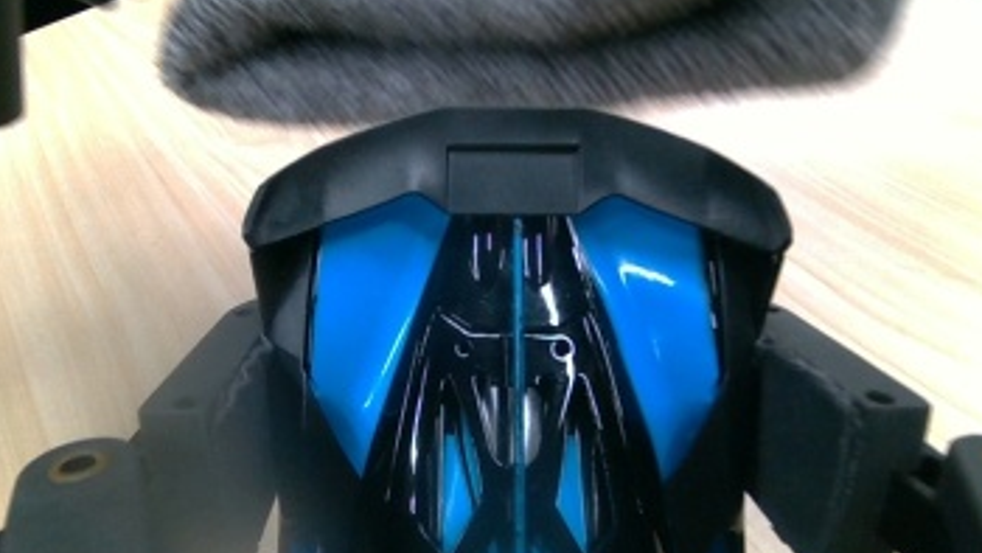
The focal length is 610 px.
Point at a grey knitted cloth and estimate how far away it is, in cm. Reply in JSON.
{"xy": [310, 37], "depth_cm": 12.7}
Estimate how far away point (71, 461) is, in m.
0.06
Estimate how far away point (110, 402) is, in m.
0.23
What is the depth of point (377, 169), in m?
0.08
